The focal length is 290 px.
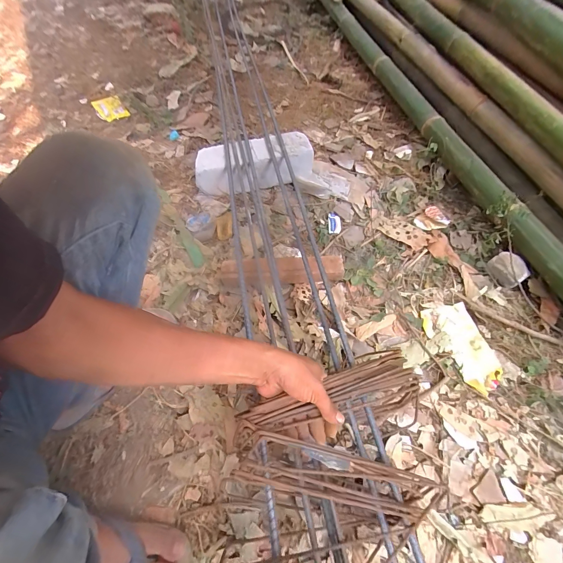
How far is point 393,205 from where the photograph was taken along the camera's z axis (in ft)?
2.676

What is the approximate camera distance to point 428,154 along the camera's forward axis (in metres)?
0.865

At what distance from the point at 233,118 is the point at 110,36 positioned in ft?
3.458

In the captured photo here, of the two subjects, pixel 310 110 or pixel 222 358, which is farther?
pixel 310 110

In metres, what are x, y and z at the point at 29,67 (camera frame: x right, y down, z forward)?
(-1.050, -0.893, 1.218)

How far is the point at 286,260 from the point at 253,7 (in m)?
1.678

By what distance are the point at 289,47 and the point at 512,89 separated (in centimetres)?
105.6

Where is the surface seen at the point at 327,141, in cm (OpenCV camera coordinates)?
(15.4, -47.0, 98.4)

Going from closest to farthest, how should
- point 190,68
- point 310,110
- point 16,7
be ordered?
point 310,110 < point 190,68 < point 16,7

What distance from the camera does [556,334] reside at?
59.3 centimetres

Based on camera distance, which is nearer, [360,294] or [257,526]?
[257,526]

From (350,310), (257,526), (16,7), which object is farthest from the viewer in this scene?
(16,7)

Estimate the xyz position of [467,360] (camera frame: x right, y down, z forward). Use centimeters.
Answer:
(37.7, 16.0, 59.1)

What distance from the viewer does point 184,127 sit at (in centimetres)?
104.1

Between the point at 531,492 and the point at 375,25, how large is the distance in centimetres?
168.2

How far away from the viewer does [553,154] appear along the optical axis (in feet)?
2.009

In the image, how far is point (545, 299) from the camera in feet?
2.066

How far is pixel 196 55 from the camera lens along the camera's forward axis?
1.337 meters

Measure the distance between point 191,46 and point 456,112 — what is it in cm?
119.5

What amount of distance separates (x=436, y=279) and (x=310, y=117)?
30.36 inches

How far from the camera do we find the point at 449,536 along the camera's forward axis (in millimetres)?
434

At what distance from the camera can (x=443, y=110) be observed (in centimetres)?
94.7

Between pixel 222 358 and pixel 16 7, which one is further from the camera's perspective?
pixel 16 7
